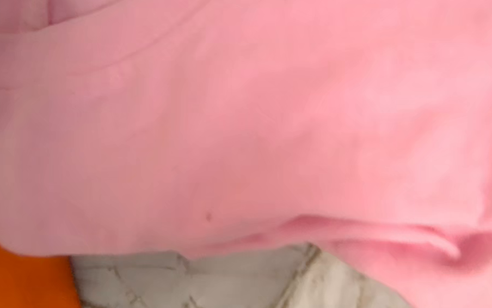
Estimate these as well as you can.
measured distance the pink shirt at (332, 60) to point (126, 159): 7.6 centimetres
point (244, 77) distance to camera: 12.9 centimetres
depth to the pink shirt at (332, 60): 12.1 centimetres
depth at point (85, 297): 17.5 centimetres
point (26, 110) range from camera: 14.6 centimetres
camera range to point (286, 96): 12.6 centimetres
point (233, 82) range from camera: 12.9 centimetres
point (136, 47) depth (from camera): 13.6 centimetres
